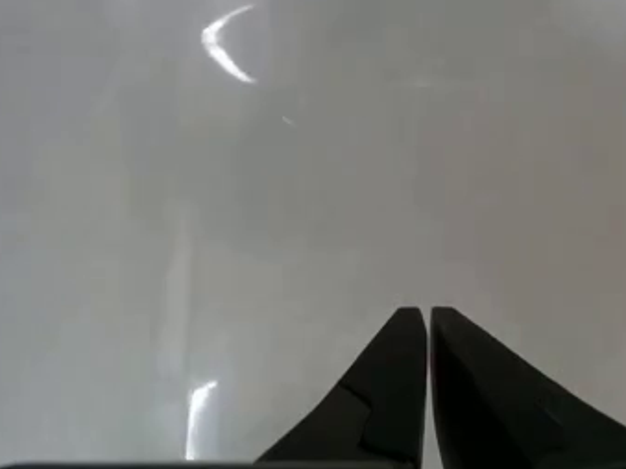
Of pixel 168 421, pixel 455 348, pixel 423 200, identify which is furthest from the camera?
pixel 423 200

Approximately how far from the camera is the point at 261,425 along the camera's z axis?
23.9cm

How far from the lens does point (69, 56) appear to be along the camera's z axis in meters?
0.29

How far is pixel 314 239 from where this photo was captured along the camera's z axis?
266 mm

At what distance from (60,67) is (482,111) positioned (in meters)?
0.20

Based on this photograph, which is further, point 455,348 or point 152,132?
point 152,132

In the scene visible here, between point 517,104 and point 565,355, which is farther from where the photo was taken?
point 517,104

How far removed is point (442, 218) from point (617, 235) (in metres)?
0.09

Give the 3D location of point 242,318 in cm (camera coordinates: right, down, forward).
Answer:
(-2.8, 3.5, 25.3)

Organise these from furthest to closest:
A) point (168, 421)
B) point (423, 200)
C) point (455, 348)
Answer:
point (423, 200) → point (168, 421) → point (455, 348)

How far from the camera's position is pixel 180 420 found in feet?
0.78

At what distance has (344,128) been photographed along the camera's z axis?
286mm

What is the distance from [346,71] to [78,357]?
17.4cm

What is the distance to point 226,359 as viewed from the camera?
24.7 centimetres

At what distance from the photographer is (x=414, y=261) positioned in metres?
0.27

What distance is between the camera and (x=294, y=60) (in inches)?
11.67

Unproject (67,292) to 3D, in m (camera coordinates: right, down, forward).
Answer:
(-0.097, 0.023, 0.253)

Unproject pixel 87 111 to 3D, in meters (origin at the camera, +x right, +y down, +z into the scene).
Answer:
(-0.099, -0.054, 0.280)

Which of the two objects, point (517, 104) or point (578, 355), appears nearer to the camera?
point (578, 355)

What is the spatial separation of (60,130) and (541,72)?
0.23 m

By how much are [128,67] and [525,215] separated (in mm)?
197

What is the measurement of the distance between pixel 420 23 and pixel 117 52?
0.15 m

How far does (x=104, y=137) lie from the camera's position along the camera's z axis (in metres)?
0.28
